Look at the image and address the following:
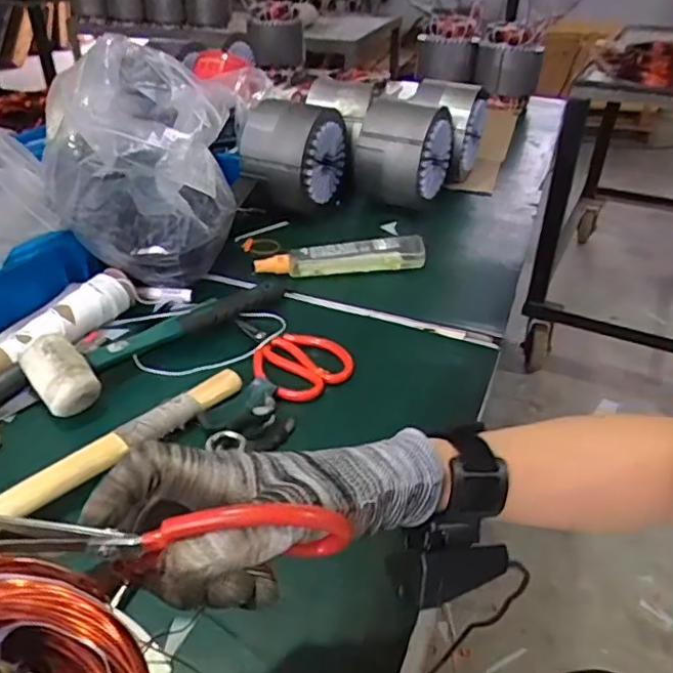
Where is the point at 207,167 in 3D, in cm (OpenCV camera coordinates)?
(-14.5, -19.0, 68.2)

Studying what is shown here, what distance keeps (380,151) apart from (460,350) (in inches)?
14.04

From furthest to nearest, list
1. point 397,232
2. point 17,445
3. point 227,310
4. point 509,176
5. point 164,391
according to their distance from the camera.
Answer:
point 509,176
point 397,232
point 227,310
point 164,391
point 17,445

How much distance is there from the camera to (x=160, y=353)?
2.064 feet

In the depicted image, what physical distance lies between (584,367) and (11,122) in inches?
62.43

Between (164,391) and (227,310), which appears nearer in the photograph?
(164,391)

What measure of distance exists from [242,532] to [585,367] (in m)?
1.75

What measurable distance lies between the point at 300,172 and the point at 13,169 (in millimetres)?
357

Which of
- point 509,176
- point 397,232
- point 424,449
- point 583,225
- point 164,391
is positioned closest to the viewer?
point 424,449

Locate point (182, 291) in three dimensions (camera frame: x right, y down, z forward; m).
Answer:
(-0.180, -0.053, 0.709)

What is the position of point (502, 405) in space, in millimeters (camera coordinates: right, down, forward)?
(453, 188, 1654)

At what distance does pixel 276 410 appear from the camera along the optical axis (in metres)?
0.56

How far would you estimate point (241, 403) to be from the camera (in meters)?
0.56

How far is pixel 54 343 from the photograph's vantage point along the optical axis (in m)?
0.55

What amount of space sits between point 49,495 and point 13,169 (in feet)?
1.37

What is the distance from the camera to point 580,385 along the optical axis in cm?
171.8

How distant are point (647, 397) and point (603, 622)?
0.75 meters

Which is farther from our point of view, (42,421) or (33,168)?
(33,168)

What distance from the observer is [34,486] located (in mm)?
456

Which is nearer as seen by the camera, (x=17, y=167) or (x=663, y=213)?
(x=17, y=167)

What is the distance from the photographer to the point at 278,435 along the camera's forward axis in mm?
533

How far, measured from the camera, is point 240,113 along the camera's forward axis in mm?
844

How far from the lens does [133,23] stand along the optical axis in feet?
6.12
